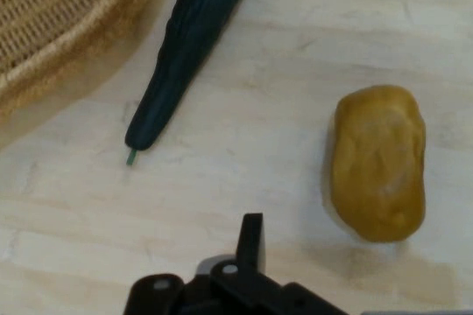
Prompt: In the real world, how long is the yellow-brown potato? Report lengths in millimeters. Just the number.
Response: 91

Prompt: How far is the yellow-brown potato from where the picture was taken? Report lengths in millimeters. Just the number.
Response: 301

Prompt: width of the yellow-brown potato? Report lengths in millimeters. Just the number.
Response: 52

